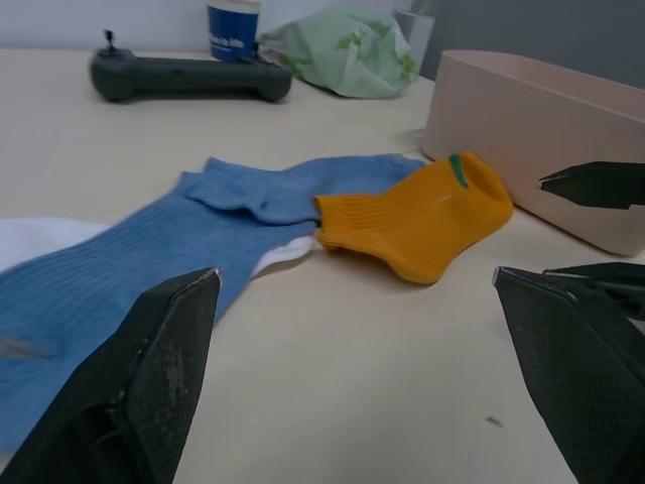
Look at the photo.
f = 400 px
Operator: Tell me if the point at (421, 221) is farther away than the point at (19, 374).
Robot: yes
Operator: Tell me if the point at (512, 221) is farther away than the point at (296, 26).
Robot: no
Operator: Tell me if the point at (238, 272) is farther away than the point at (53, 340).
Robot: yes
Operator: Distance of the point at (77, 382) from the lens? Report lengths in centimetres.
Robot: 5.8 centimetres
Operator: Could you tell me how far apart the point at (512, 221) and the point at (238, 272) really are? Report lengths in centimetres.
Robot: 23.1 centimetres
